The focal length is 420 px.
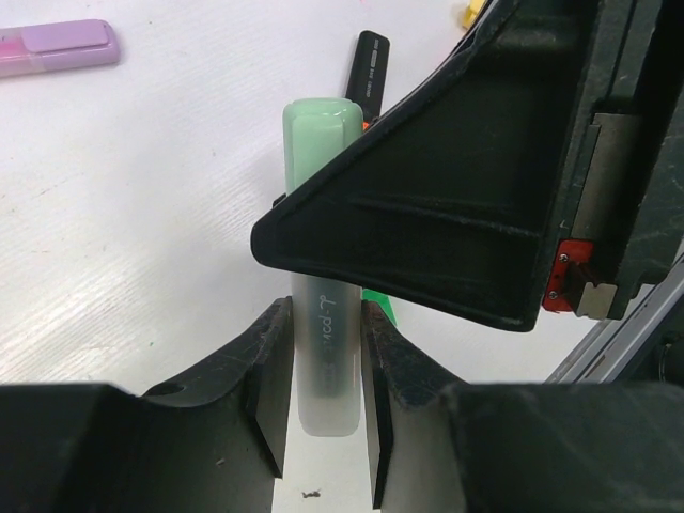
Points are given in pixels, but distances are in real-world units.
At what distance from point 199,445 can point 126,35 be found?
0.281 metres

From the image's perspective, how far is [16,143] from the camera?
0.751 feet

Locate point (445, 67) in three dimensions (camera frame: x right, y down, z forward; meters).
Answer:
(0.022, -0.043, 0.092)

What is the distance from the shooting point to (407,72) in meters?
0.318

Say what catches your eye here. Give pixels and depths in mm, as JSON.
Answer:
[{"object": "mint pen", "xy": [327, 364], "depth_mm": 144}, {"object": "cap", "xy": [321, 134], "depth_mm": 124}]

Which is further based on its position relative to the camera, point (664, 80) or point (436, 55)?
point (436, 55)

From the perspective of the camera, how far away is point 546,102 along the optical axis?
8.6cm

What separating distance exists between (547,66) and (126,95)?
0.248 metres

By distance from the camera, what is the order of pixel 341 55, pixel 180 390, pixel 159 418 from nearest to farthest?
pixel 159 418
pixel 180 390
pixel 341 55

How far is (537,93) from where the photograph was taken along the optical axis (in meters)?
0.086

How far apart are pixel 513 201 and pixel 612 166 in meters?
0.021

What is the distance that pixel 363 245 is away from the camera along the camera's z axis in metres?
0.113

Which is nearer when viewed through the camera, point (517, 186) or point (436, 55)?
point (517, 186)

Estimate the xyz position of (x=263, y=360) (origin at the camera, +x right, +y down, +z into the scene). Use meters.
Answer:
(-0.018, 0.022, 0.092)

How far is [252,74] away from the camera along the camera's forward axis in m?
0.277

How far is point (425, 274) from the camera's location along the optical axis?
0.110 meters

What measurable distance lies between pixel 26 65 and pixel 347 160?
0.228 m

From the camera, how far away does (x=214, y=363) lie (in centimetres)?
8.9
